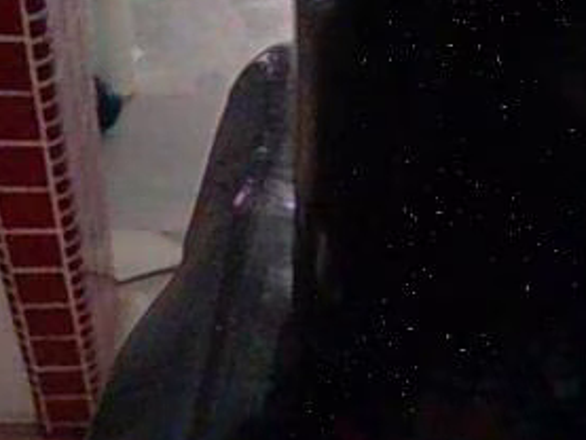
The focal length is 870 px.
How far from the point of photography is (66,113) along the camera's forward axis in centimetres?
70.8

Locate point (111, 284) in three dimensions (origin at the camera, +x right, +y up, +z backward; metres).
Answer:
(-0.202, -0.069, -0.998)

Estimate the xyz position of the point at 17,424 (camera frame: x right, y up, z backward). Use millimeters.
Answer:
(-293, -215, -980)

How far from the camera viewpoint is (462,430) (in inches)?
2.48

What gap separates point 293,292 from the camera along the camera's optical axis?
65mm

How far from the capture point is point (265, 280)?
0.065 m

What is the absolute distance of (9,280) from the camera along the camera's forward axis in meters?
0.808

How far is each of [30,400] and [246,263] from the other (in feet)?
3.087

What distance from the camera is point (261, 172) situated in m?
0.073

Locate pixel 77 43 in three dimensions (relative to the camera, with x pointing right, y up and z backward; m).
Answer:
(-0.184, 0.152, -0.741)

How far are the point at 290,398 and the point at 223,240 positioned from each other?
0.014 metres

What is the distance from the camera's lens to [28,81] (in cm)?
64.6

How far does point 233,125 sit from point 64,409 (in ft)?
3.007

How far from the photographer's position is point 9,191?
72.5cm

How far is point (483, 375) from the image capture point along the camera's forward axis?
0.059 metres
